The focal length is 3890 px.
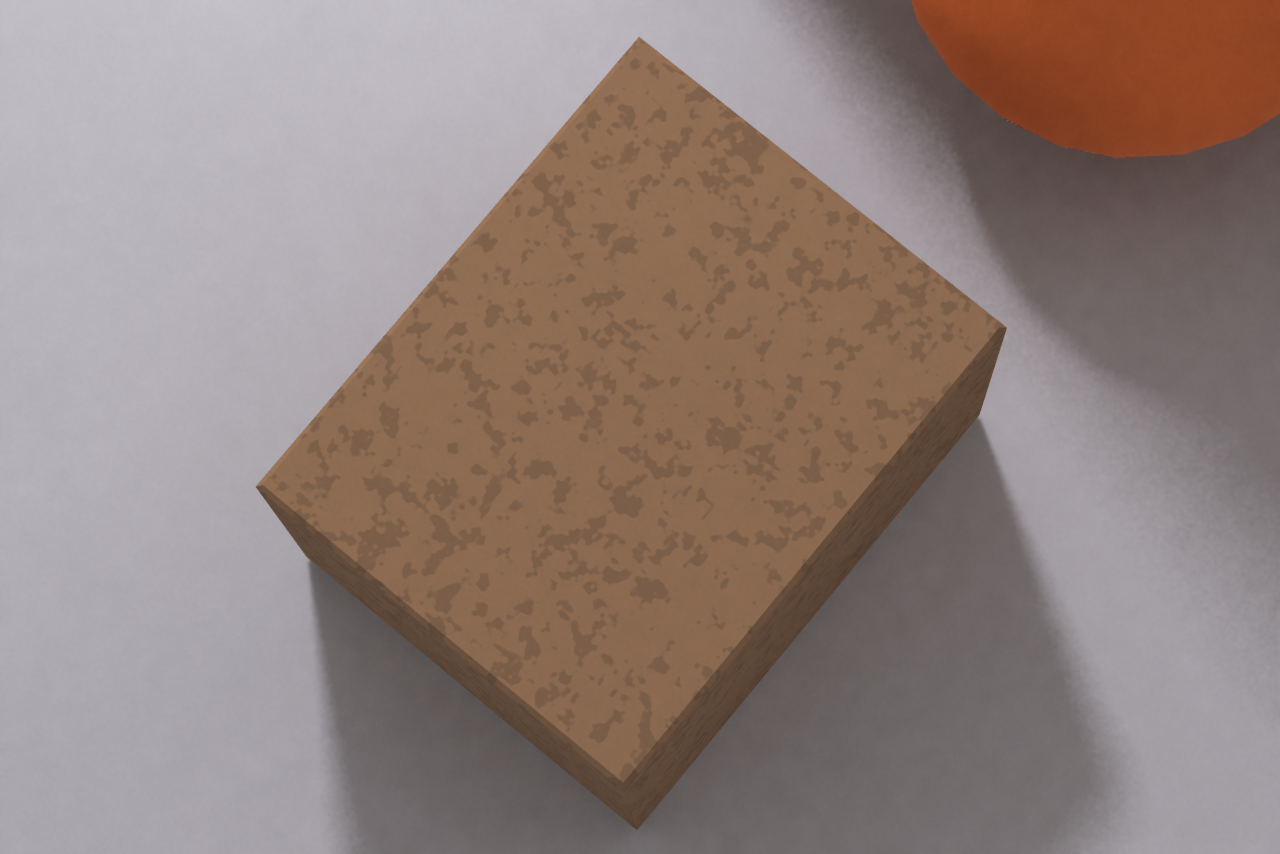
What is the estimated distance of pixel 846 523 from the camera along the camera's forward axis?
55.2 cm

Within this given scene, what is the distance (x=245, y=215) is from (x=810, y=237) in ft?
0.38

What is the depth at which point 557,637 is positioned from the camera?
21.57 inches

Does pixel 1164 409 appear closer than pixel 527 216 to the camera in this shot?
No

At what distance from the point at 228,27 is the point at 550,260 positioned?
0.10 meters

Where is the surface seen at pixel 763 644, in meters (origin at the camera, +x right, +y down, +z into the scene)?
(0.018, 0.032, 0.573)

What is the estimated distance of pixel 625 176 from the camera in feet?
1.84

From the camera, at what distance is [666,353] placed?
0.56 meters

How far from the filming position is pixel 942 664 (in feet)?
2.01

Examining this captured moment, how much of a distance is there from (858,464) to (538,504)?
46 millimetres

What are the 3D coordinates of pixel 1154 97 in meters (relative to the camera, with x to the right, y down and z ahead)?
(0.076, -0.049, 0.578)

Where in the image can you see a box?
(637, 431)

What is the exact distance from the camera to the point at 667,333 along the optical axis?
0.56m

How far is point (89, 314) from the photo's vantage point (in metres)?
0.63

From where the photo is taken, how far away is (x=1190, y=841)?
60.8cm

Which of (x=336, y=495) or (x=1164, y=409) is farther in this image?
(x=1164, y=409)

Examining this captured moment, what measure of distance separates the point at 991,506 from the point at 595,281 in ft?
0.31
